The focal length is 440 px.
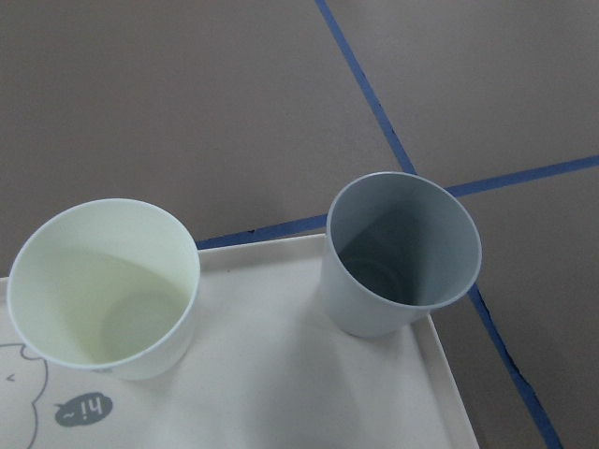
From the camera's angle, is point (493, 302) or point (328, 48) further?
point (328, 48)

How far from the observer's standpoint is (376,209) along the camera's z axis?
25.0cm

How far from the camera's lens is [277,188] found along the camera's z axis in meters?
0.32

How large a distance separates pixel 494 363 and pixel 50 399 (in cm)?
25.9

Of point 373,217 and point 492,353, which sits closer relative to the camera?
point 373,217

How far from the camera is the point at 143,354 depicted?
17.0 cm

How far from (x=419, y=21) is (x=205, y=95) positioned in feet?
0.79

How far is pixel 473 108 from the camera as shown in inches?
15.31

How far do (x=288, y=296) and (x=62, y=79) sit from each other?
0.836ft

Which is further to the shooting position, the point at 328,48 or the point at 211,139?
the point at 328,48

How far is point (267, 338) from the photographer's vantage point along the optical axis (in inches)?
10.31

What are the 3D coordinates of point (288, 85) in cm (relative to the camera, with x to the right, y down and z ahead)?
(-1.0, -12.2, 37.4)

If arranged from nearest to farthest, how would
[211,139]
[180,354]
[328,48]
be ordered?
[180,354], [211,139], [328,48]

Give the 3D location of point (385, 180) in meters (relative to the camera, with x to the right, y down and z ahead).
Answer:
(0.045, -0.025, 0.231)

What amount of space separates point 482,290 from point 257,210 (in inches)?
6.48

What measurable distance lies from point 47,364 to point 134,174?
0.445 feet

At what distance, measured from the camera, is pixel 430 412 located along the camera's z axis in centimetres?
25.1

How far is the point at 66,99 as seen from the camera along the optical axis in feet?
1.11

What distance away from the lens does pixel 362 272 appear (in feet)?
0.94

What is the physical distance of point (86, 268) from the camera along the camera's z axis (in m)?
0.22

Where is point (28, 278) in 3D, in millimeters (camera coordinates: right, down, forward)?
(-116, 22, 185)

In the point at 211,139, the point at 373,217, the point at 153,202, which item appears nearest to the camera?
the point at 373,217

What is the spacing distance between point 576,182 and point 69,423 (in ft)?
1.31
